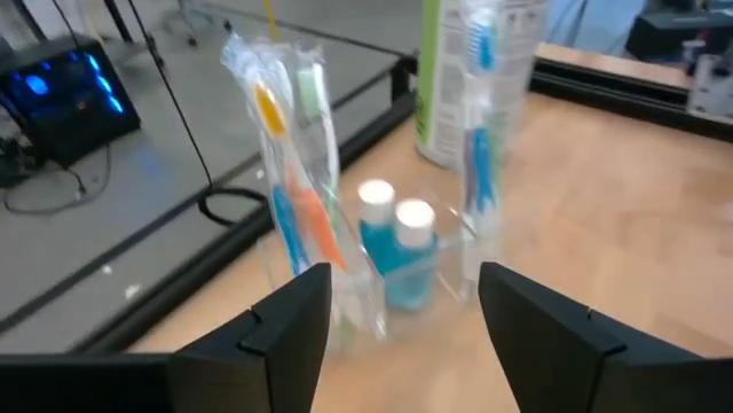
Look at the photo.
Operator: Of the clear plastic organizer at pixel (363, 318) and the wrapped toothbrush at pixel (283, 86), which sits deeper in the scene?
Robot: clear plastic organizer
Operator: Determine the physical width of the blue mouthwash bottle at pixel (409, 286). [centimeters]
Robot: 2.5
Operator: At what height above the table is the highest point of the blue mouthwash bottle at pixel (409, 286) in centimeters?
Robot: 9.6
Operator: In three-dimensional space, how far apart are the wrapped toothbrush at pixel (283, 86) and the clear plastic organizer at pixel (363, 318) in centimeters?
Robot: 14.8
